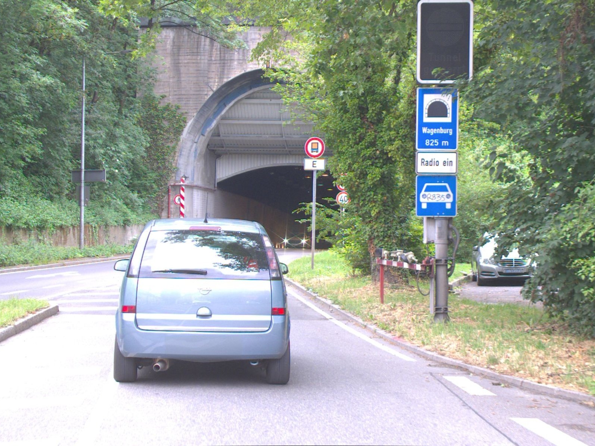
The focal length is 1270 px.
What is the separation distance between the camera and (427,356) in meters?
15.8

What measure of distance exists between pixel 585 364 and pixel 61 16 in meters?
31.1

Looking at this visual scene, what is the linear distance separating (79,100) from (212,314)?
4057 cm

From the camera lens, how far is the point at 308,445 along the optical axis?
893 centimetres

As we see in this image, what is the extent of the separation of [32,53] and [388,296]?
73.9 ft

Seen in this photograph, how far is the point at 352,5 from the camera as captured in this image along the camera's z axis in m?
20.6

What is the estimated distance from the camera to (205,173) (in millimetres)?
75555

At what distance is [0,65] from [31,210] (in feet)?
21.0

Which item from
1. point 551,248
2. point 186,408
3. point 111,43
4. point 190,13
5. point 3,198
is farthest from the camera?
point 190,13

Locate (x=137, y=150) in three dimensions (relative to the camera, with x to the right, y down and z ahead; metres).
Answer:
(-7.48, -3.35, 59.46)

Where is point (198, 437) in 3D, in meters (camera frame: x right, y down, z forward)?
(-0.71, 1.51, 9.07)

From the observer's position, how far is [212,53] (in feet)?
239

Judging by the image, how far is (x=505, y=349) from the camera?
14.4 metres

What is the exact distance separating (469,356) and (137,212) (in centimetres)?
4882

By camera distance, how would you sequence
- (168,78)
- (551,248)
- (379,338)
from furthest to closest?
(168,78) > (379,338) > (551,248)

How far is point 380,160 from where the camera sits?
24891mm

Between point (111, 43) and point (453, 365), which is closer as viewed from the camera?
point (453, 365)

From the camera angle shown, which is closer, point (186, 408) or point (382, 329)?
point (186, 408)

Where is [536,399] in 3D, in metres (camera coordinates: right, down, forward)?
(2.26, 1.66, 12.06)

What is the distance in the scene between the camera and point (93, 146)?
52.4 m

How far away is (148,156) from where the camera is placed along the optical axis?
72.1 meters

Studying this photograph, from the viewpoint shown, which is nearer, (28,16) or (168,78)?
(28,16)

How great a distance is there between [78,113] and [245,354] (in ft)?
145
